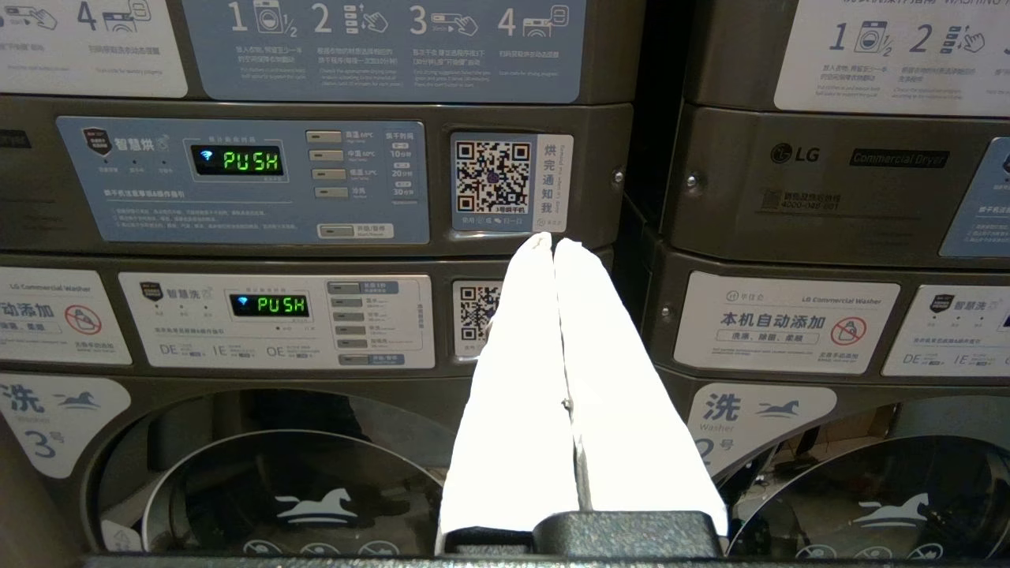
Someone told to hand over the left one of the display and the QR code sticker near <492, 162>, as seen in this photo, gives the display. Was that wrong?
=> no
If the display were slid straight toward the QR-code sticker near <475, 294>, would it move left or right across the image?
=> right
